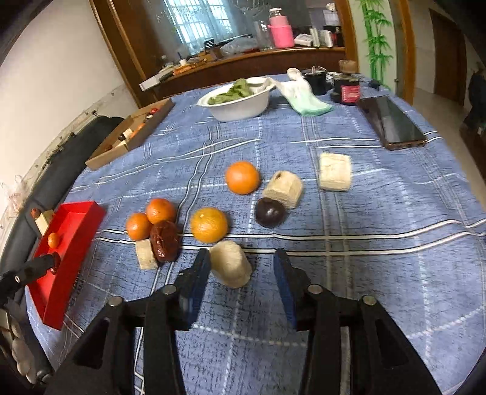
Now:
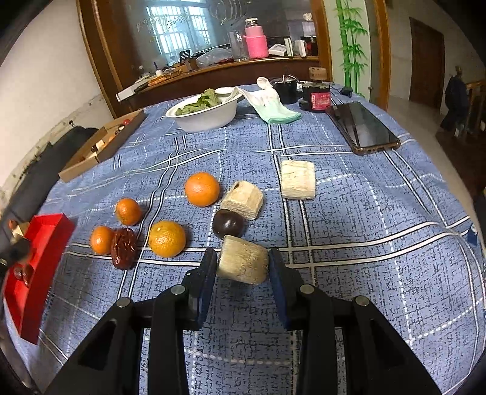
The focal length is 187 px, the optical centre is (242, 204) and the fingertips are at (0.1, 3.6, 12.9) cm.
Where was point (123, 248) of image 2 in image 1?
[164, 234]
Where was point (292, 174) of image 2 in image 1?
[330, 166]
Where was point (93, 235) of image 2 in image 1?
[129, 221]
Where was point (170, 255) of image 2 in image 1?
[212, 241]
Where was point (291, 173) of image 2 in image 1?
[330, 165]
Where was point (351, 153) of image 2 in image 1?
[382, 148]
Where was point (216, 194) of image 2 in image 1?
[256, 182]
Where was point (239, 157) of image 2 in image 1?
[277, 147]
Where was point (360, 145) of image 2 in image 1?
[389, 140]
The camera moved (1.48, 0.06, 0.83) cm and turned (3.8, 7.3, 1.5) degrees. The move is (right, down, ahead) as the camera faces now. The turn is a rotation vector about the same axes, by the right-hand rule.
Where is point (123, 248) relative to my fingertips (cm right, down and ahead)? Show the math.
Same point in image 1: (164, 234)
Lens distortion: too large to triangulate
Depth by eye ≈ 14.5 cm
Right of the camera ≈ -11.0 cm
Down from the camera ≈ 4.1 cm
From the fingertips = (right, down, depth) − fingertips = (-11.0, 4.1, 14.5) − (0.1, 3.6, 12.9) = (-11.1, 0.5, 1.6) cm
Between the fingers? no
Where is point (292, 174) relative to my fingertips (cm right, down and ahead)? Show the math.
Same point in image 1: (330, 166)
Lens distortion: small
With the camera's turn undone = (330, 166) rotated by (-3.8, -7.3, -1.5) degrees = (301, 178)
Disparity in x = 301 − 292 = 9 px, too small to triangulate
Depth by eye ≈ 15.2 cm
Right of the camera ≈ 4.2 cm
Down from the camera ≈ -2.6 cm
From the fingertips = (right, down, depth) − fingertips = (4.2, -2.6, 15.2) − (0.1, 3.6, 12.9) = (4.1, -6.2, 2.3) cm
Between the fingers? no
